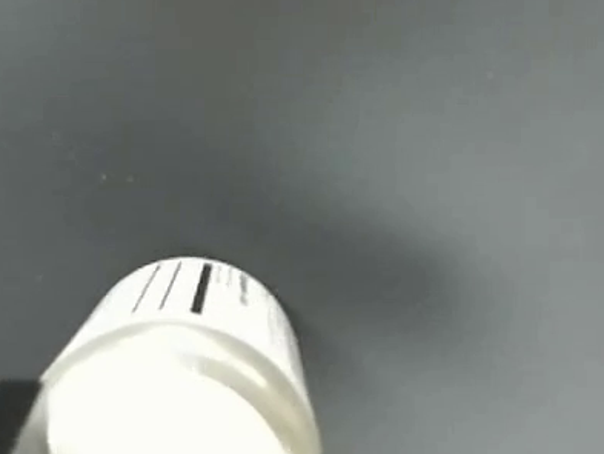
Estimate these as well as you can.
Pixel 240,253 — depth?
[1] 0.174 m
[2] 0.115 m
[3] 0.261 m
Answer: [3] 0.261 m
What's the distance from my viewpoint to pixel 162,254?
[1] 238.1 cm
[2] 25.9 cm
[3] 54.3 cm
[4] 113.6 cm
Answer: [2] 25.9 cm
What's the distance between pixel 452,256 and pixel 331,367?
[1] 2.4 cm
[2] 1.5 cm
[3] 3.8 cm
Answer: [3] 3.8 cm
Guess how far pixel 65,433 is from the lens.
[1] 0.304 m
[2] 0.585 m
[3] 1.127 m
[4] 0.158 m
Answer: [4] 0.158 m
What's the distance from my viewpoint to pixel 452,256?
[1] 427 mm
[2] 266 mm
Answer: [2] 266 mm
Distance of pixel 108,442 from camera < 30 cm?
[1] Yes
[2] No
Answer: [1] Yes
